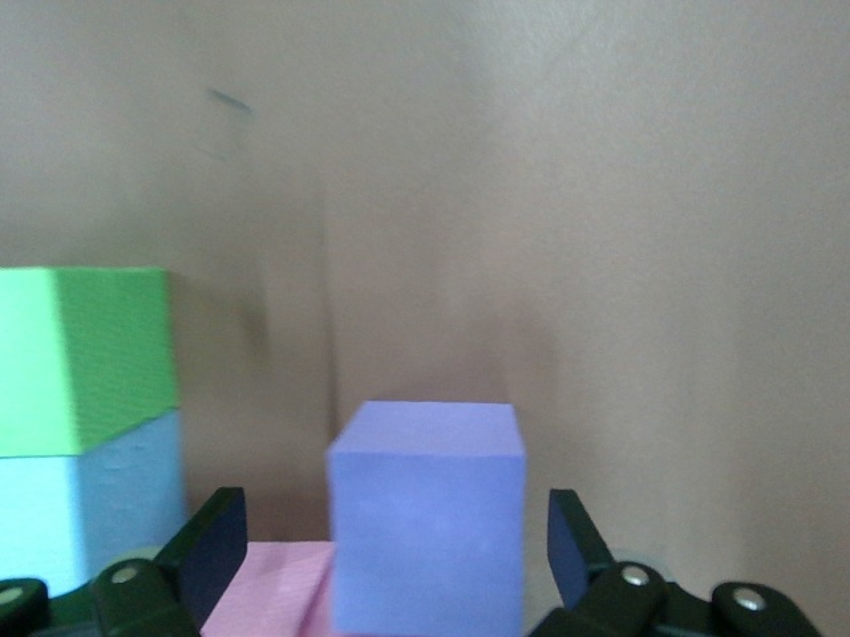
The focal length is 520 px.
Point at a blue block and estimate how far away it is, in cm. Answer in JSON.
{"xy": [426, 477], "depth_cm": 14.5}
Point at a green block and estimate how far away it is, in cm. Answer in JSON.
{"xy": [86, 364], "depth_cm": 16.9}
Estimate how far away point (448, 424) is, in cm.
17.7
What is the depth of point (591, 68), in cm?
19.2
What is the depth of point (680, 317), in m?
0.197
